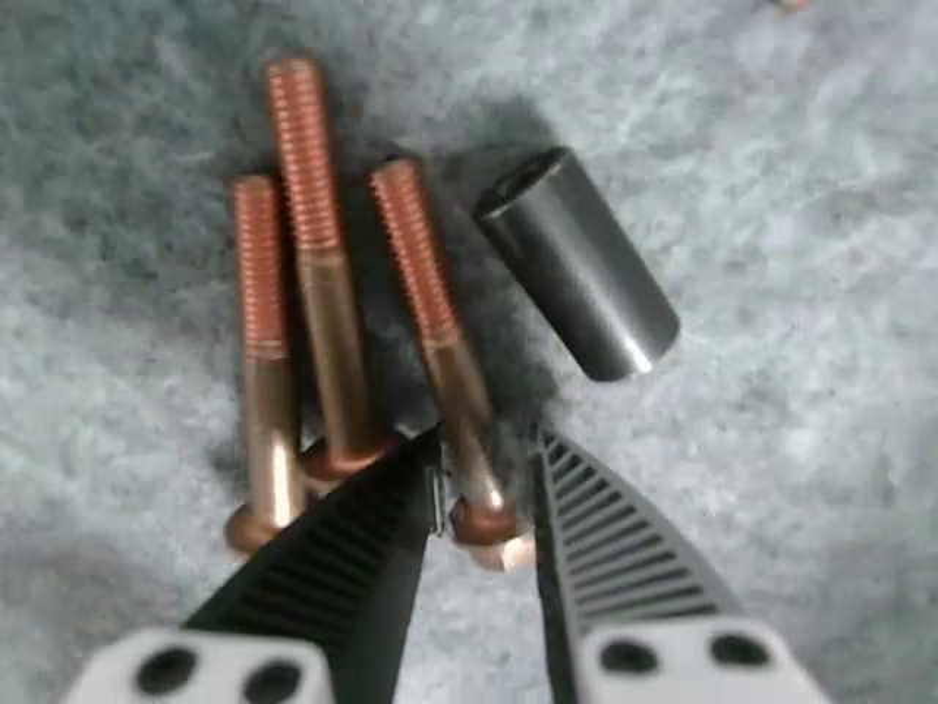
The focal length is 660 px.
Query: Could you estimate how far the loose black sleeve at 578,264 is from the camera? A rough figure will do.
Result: Somewhere near 10 centimetres.
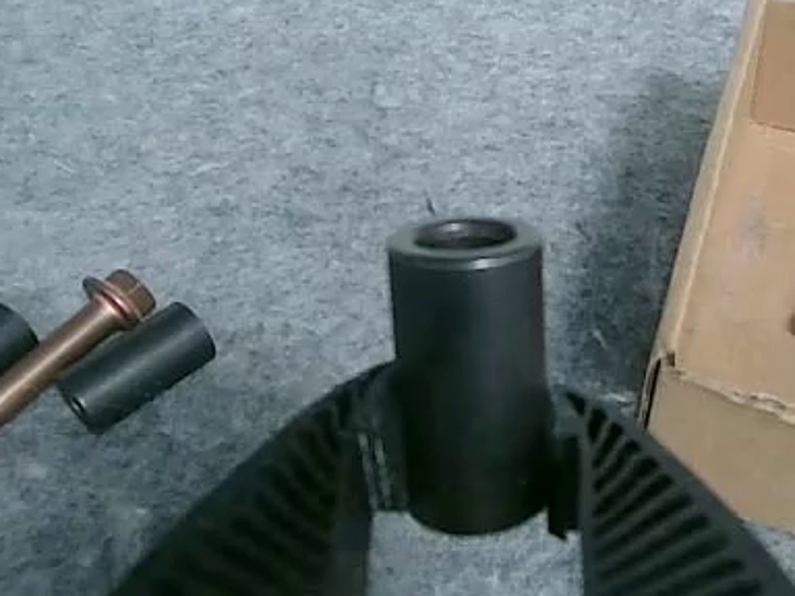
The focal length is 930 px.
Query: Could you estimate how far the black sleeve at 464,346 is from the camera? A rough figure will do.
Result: Somewhere near 11 centimetres.
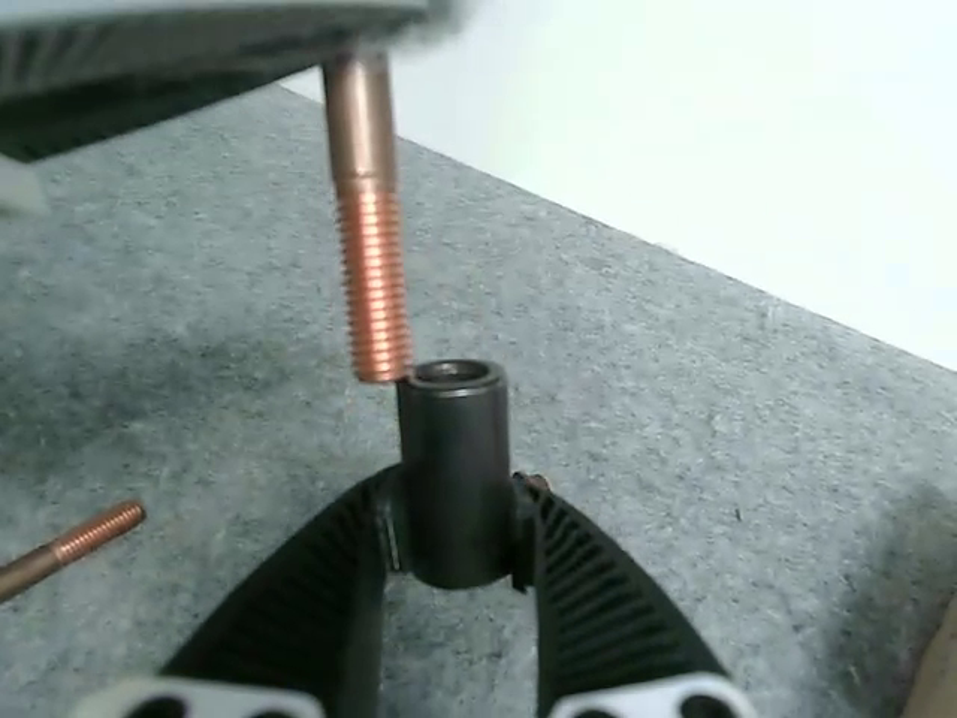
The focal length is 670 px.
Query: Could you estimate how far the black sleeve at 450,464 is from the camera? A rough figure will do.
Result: Somewhere near 11 centimetres.
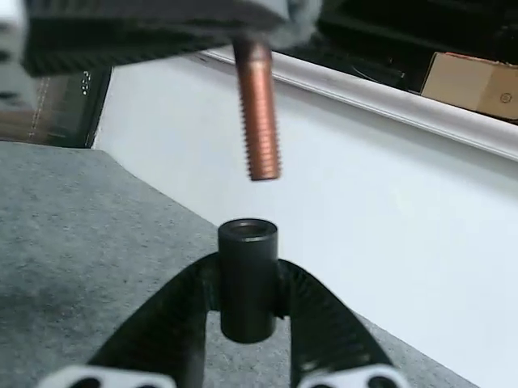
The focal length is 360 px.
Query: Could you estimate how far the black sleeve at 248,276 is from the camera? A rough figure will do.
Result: Somewhere near 11 centimetres.
